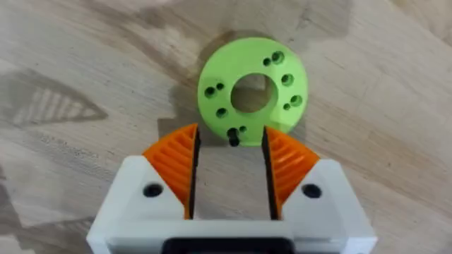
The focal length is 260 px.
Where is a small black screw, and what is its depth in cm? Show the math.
Location: (233, 137)
Endpoints: (231, 128), (234, 146)
Span in the image = sqrt((234 - 231)^2 + (146 - 128)^2) = 18 px
Physical span: about 1.5 cm
Distance = focal length * physical span / span in the image = 260 * 1.5 / 18 = 21.7 cm
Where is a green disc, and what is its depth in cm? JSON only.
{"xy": [252, 95], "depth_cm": 22.1}
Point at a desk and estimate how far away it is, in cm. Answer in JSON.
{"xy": [70, 57], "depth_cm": 19.8}
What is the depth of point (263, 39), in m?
0.190
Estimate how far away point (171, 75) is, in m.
0.209
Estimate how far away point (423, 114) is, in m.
0.244
